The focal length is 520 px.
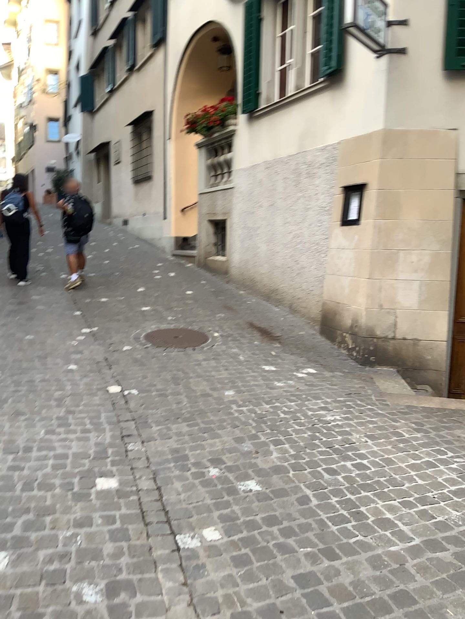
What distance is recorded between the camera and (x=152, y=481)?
8.92 feet

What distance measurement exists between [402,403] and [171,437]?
188 cm

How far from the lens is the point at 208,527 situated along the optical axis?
92.0 inches

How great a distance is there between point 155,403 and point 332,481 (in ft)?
4.99

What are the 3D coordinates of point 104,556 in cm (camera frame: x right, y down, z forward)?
(-52, 103, 210)

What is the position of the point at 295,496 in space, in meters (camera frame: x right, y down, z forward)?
(0.32, 0.97, 2.61)

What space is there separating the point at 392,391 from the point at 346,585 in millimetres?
2579

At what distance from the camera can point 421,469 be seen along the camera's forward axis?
9.48 feet

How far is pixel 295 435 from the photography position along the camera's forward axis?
3.35 m

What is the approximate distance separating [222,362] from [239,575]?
2.86m

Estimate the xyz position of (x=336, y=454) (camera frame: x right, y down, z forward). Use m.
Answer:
(0.63, 0.91, 3.08)

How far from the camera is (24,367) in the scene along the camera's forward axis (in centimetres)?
438

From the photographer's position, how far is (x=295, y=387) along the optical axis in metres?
4.32

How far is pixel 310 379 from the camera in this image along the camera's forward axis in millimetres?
4562

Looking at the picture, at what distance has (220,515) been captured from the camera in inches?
95.8

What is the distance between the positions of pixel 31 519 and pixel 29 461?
59 centimetres

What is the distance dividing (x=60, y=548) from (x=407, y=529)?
1499 mm

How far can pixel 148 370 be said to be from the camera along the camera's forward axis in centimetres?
453
